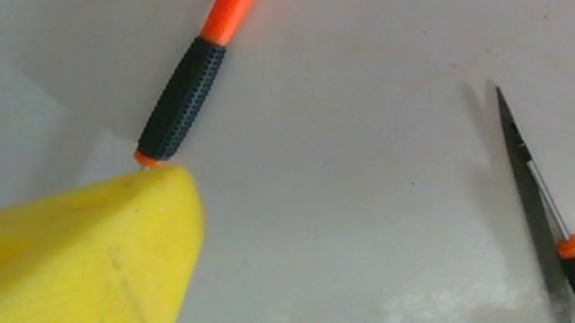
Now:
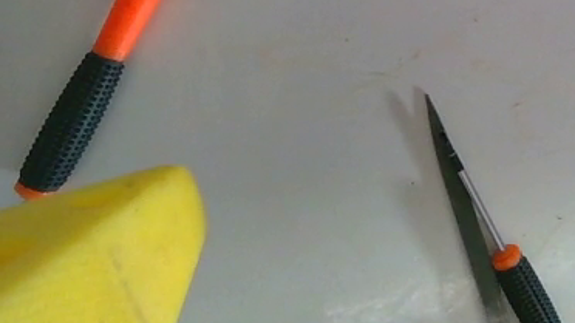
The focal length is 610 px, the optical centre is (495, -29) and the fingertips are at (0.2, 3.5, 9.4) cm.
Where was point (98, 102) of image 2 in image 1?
[204, 82]
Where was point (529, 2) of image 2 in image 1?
out of view
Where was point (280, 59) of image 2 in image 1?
[363, 48]
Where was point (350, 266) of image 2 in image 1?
[422, 247]
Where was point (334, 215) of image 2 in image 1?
[409, 197]
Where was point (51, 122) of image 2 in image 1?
[165, 99]
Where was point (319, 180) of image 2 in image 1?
[396, 163]
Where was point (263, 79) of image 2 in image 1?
[348, 67]
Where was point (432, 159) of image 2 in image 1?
[501, 149]
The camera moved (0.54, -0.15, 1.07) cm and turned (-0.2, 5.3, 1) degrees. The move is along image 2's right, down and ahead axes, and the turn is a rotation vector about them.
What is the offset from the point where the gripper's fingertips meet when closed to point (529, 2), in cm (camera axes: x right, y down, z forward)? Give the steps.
Match in image 1: out of view, so can't triangulate
Depth: about 22.7 cm
Right of the camera = (x - centre x) * depth / focal length = (529 - 495) * 22.7 / 610 = 1.3 cm
Down from the camera = (y - centre y) * depth / focal length = (2 - (-29)) * 22.7 / 610 = 1.2 cm
From the fingertips = (right, down, depth) - fingertips = (1.3, 1.2, 22.7) - (0.2, 3.5, 9.4) = (1.1, -2.3, 13.3) cm
Would the fingertips close on that exact spot? no
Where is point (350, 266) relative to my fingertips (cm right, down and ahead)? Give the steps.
Match in image 1: (422, 247)
Lens distortion: small, but the shift is too small to rely on once the turn is undone
Depth: about 21.0 cm
Right of the camera: about -5.1 cm
Down from the camera: about 10.3 cm
From the fingertips = (right, down, depth) - fingertips = (-5.1, 10.3, 21.0) - (0.2, 3.5, 9.4) = (-5.3, 6.8, 11.6) cm
Would the fingertips close on that exact spot? no
